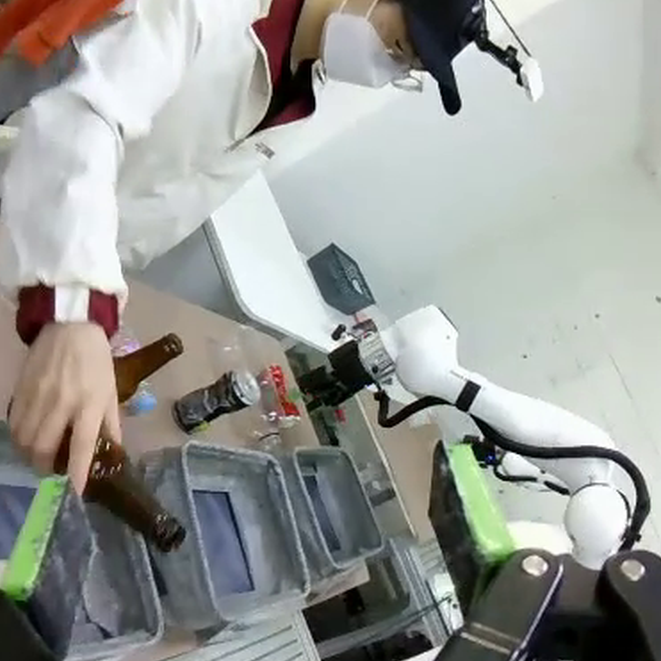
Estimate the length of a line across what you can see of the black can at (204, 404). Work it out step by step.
True span ≈ 13.9 cm
Edge pixels: (175, 418), (255, 381)
Apparent span = √((255 − 175)² + (418 − 381)²) = 88 px
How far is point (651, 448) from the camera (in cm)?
296.2
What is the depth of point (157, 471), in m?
0.741
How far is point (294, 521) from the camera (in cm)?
94.1
